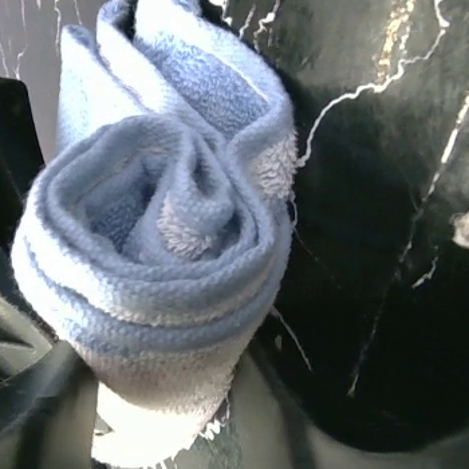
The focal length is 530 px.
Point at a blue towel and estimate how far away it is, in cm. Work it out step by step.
Position in the image: (153, 243)
Edge pixels: (29, 195), (287, 255)
Span in the image = √((287 − 29)² + (255 − 195)²) = 265 px
True span ≈ 5.0 cm
Depth = focal length × true span ÷ span in the image = 530 × 5.0 ÷ 265 = 10.0 cm
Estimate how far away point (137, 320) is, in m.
0.090
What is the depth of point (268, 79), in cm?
10.7
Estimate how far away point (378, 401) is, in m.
0.113
